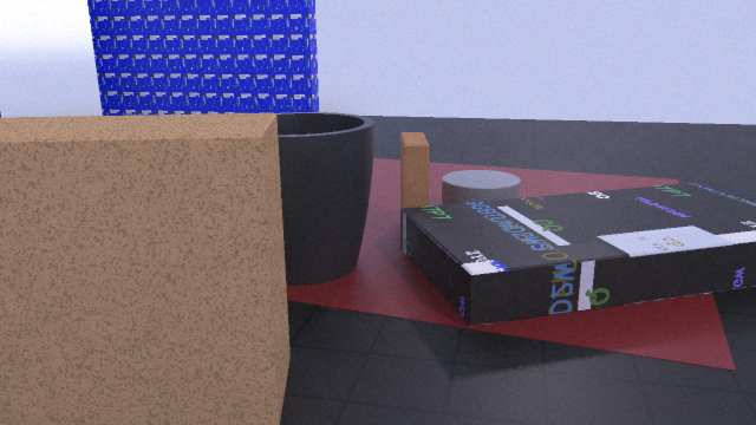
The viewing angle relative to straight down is 73°.
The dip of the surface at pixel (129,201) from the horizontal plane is 90°.
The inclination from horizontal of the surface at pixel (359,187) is 84°.
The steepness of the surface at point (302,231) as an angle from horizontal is 80°.
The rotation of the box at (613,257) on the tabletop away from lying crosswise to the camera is 15°.
